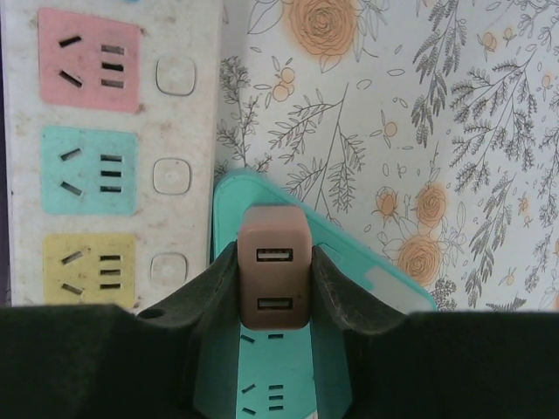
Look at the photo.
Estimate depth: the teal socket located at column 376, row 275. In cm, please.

That's 18.0 cm.

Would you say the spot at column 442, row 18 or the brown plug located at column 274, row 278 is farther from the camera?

I'd go with the spot at column 442, row 18.

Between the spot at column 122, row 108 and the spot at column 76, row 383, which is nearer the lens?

The spot at column 76, row 383, I think.

